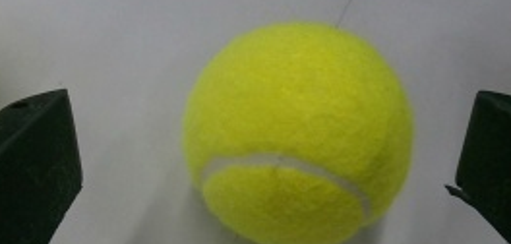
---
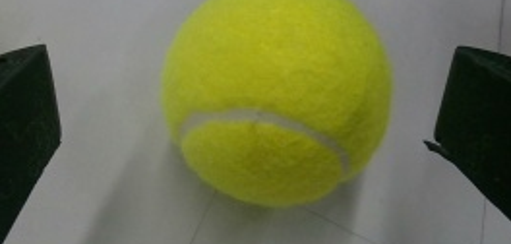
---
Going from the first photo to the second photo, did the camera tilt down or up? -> down
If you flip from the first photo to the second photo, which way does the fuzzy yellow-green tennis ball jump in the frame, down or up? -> up
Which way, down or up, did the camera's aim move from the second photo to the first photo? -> up
